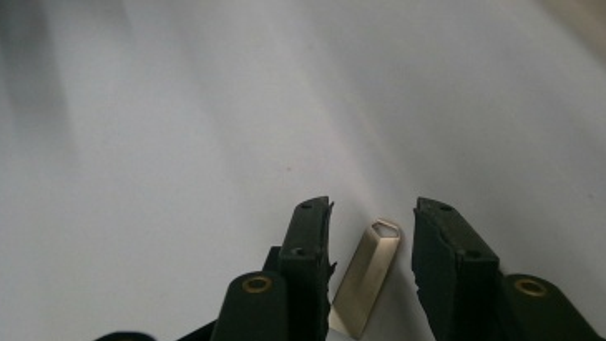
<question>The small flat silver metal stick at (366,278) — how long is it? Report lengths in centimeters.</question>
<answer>3.8 cm.</answer>
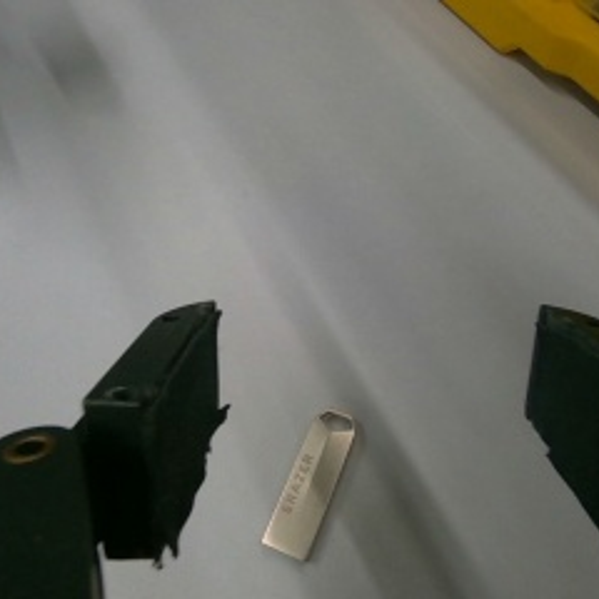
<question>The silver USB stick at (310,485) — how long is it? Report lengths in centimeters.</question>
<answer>3.8 cm.</answer>
